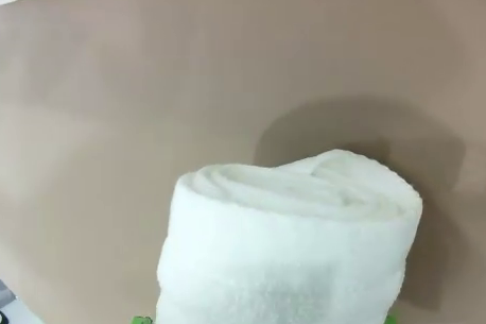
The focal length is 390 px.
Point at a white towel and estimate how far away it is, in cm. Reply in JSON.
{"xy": [285, 276], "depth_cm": 9.3}
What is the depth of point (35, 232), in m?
0.29
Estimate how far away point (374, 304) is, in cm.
10.4
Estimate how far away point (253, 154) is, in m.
0.17
